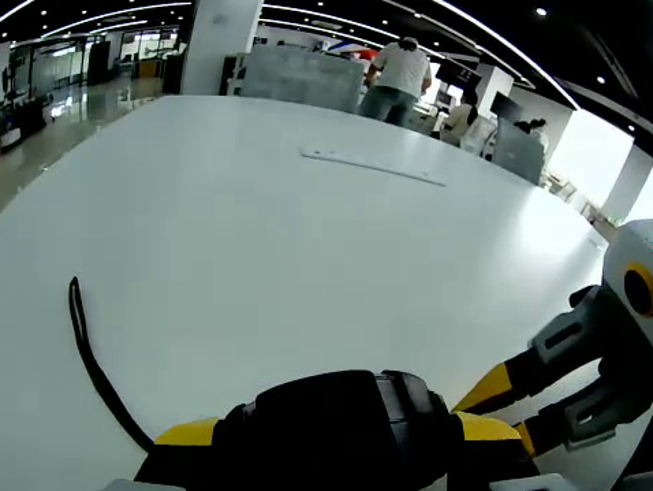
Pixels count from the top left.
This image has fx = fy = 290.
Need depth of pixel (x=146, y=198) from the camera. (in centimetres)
26.6 centimetres

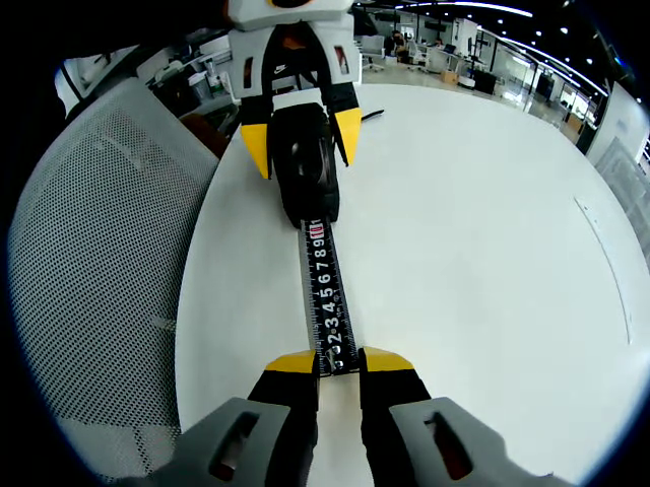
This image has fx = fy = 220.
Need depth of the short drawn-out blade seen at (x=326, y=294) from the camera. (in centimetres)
13.1 centimetres

